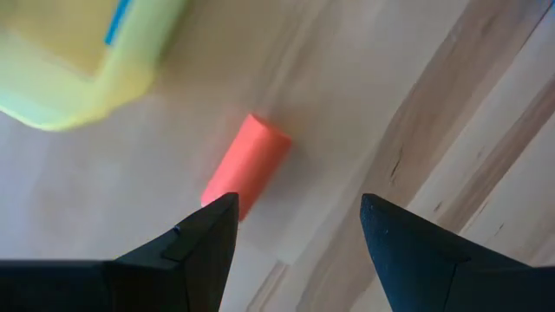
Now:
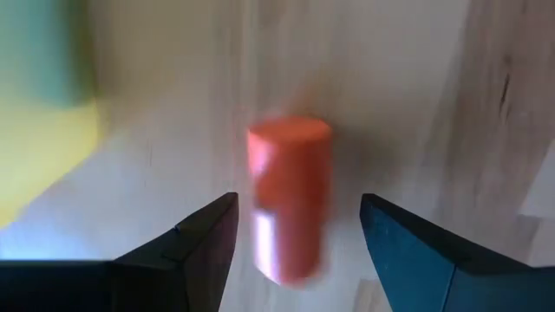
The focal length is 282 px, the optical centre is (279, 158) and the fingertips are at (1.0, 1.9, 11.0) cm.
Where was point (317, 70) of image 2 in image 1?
[306, 105]
